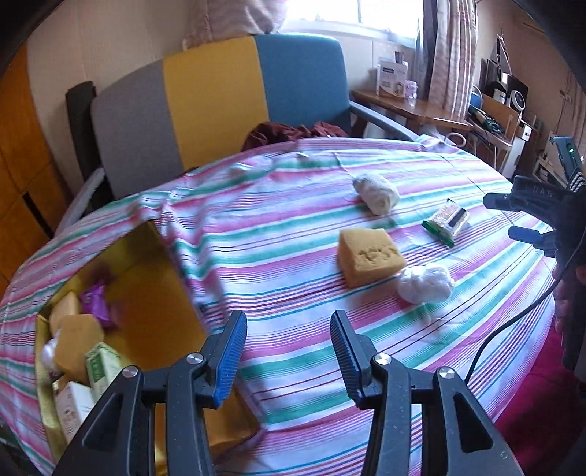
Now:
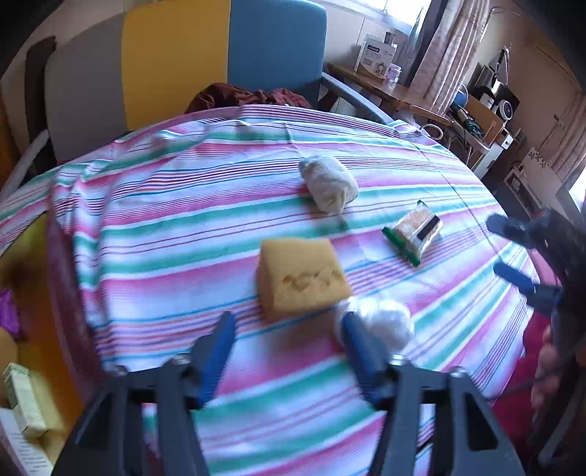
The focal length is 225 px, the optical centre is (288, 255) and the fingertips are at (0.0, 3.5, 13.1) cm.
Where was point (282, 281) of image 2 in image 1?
[358, 253]
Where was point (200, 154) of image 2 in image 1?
[275, 180]
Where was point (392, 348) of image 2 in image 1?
[440, 295]
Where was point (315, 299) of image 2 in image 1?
[382, 265]
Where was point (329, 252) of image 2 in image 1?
[386, 236]
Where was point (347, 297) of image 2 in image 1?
[403, 267]
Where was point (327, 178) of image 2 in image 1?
[375, 188]
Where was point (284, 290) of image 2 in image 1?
[360, 259]
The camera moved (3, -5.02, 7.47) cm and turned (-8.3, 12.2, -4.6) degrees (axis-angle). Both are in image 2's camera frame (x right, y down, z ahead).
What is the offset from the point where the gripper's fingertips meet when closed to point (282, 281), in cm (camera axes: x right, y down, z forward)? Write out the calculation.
In image 1: (358, 253)
Lens distortion: small
Corrected for the turn = (358, 253) rotated by (8.3, -12.2, 4.6) degrees = (310, 224)
Disparity in y = 224 - 281 = -57 px
Pixels from centre = 224 - 255 = -31 px
Depth = (focal length * move down - pixels from centre * move ahead) / disparity = (225 * (-5.02) - (-31) * 7.47) / (-57) = (-1129.5 - (-231.57)) / (-57) = -897.93 / (-57) = 15.8 cm
Right of the camera = (x - centre x) * depth / focal length = (282 - 288) * 15.8 / 225 = -0.4 cm
Down from the camera = (y - centre y) * depth / focal length = (281 - 255) * 15.8 / 225 = 1.8 cm
From the fingertips = (right, down, depth) - fingertips = (-0.4, 1.8, 15.8) - (0.0, 3.5, 13.1) = (-0.4, -1.7, 2.7) cm
Between the fingers? no
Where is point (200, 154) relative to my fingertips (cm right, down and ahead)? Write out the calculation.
In image 1: (275, 180)
Lens distortion: too large to triangulate
Depth ≈ 25.9 cm
Right of the camera ≈ -11.5 cm
Down from the camera ≈ -13.2 cm
From the fingertips = (right, down, depth) - fingertips = (-11.5, -13.2, 25.9) - (0.0, 3.5, 13.1) = (-11.5, -16.7, 12.8) cm
Between the fingers? no
